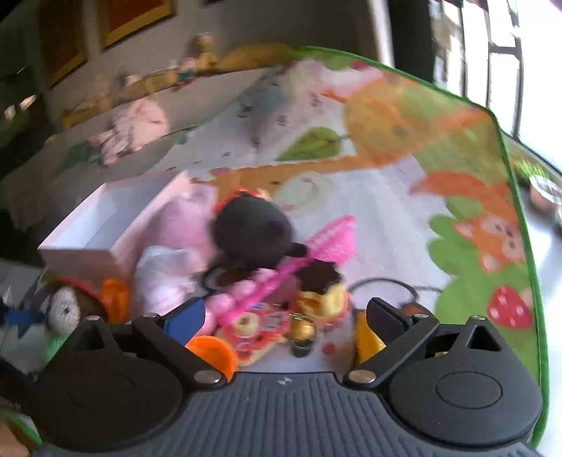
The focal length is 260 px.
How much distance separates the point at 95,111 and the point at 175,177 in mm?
1739

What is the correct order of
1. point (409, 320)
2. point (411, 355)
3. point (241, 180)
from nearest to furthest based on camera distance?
point (411, 355) < point (409, 320) < point (241, 180)

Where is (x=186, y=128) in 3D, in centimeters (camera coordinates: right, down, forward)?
(-54.7, -60.8, 129.4)

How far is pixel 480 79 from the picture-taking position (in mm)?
2062

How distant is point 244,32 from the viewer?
112.2cm

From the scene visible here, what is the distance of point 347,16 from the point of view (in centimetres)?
94.7

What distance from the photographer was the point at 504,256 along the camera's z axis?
23.6cm

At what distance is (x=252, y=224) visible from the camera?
22.4 cm

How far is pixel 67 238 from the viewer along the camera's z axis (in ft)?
1.036

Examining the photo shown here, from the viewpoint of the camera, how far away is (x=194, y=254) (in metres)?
0.209

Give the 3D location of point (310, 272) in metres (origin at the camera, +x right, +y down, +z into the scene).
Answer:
(0.020, 0.028, 0.208)

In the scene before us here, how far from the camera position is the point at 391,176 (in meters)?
0.424

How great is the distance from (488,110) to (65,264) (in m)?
0.782

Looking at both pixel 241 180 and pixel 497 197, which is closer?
pixel 497 197

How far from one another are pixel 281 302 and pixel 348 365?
76 millimetres

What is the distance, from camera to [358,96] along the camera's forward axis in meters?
0.536

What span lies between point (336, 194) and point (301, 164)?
13.9 cm

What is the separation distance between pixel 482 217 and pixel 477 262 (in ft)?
0.309

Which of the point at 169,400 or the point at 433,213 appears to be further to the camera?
the point at 433,213

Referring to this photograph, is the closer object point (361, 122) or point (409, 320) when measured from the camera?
point (409, 320)

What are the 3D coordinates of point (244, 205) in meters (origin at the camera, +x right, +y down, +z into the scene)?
(-0.037, -0.029, 0.234)

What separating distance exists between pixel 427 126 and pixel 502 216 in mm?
257

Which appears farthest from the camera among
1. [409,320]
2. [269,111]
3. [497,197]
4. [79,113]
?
[79,113]
